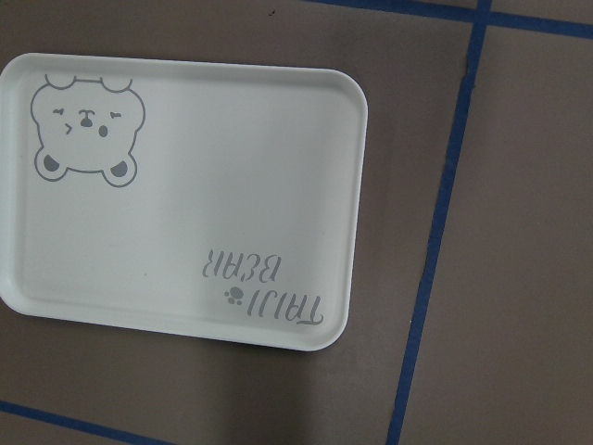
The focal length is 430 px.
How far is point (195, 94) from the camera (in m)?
0.349
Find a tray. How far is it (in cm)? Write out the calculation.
Location: (180, 195)
Edge pixels: (170, 333), (185, 62)
Apparent size = √((185 − 170)² + (333 − 62)²) = 271 px
Actual size ≈ 22.5 cm
Depth = focal length × actual size / apparent size = 430 × 22.5 / 271 = 35.7 cm
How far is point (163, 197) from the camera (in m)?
0.361
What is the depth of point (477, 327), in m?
0.342
